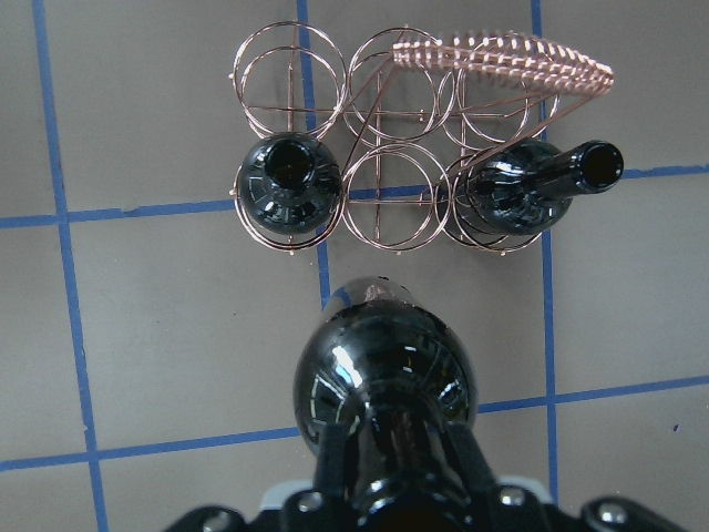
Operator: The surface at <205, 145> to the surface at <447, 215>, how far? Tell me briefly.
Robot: I get 244 mm.
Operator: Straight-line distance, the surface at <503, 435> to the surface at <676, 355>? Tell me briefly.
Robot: Estimated: 219 mm.
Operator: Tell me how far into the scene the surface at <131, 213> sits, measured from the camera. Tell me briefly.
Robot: 496 mm from the camera.
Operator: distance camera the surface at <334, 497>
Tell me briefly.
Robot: It's roughly 116 mm from the lens.
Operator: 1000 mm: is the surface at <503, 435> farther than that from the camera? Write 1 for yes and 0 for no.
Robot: 0
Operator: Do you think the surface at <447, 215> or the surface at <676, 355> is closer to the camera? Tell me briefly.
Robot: The nearer one is the surface at <447, 215>.
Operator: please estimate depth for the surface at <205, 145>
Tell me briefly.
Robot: Roughly 498 mm.
